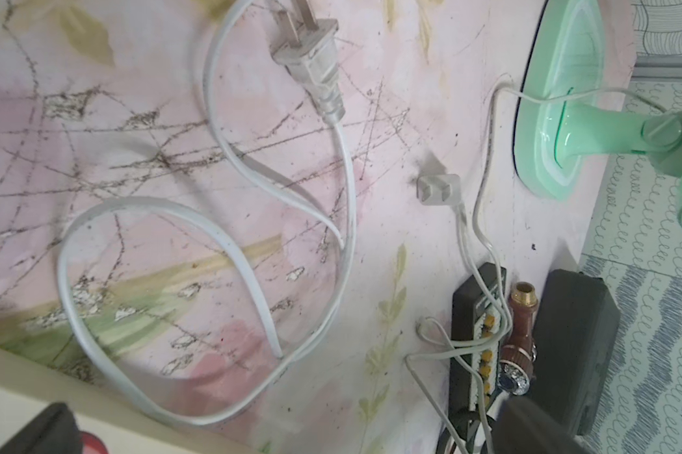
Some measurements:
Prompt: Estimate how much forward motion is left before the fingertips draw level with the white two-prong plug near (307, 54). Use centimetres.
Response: 14.0 cm

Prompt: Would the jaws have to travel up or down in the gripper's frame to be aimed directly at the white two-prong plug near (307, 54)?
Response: Up

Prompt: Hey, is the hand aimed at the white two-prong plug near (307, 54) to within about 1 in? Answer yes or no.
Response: No

